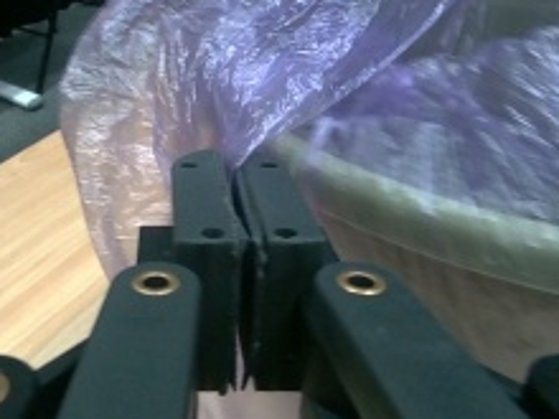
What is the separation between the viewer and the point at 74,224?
0.397 meters

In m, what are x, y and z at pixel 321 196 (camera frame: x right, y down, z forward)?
(0.007, -0.002, 0.106)

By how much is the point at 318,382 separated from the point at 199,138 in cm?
7.4

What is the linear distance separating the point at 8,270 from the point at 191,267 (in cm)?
32.8

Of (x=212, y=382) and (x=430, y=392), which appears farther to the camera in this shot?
(x=212, y=382)

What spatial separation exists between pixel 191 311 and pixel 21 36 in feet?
8.124

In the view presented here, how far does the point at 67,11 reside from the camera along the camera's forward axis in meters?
2.337

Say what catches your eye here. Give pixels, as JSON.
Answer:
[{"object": "bag film", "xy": [151, 77]}]

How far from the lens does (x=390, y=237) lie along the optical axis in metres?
0.101

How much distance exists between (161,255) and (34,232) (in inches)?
13.35

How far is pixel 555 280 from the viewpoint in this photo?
9.4cm

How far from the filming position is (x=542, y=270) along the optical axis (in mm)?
94

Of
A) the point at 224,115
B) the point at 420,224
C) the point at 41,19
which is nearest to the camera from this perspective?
the point at 420,224

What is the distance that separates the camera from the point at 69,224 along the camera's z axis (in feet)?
1.303

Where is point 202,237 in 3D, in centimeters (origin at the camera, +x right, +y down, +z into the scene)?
(-1.2, 0.4, 8.3)

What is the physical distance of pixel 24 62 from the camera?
1993 millimetres

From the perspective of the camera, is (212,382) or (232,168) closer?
(212,382)

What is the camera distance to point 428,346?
6.6 cm
